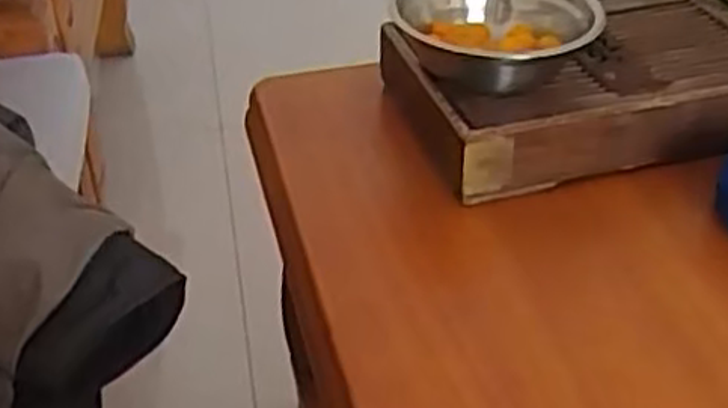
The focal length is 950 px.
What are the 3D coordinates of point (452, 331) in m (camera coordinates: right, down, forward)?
(0.059, 0.085, 0.635)

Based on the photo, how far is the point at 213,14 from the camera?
223.7 centimetres

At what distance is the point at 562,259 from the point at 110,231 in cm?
31.5

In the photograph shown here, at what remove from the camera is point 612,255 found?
67.9 centimetres

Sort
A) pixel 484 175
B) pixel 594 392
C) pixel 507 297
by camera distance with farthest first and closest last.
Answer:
pixel 484 175, pixel 507 297, pixel 594 392

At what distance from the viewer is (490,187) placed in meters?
0.737

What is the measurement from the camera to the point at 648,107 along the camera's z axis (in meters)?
0.721

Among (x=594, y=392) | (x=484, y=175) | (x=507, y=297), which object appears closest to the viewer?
(x=594, y=392)

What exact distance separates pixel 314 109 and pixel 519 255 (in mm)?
281

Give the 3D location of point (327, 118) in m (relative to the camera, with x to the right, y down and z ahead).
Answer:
(-0.033, -0.079, 0.877)

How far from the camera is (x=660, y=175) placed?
2.457ft

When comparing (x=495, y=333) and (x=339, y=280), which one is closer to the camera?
(x=495, y=333)

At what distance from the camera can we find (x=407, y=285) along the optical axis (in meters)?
0.683

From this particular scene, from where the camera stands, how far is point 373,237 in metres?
0.734

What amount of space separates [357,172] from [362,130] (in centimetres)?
7.3

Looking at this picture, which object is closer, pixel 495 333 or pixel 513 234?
pixel 495 333

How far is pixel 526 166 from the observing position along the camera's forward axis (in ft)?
2.404

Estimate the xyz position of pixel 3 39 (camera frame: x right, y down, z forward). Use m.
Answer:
(-0.394, -0.180, 1.033)

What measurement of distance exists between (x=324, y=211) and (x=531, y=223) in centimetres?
16.2

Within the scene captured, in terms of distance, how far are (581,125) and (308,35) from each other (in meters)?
1.600

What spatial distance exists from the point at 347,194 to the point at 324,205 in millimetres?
22

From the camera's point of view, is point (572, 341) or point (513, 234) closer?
point (572, 341)

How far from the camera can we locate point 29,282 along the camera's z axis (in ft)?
1.987
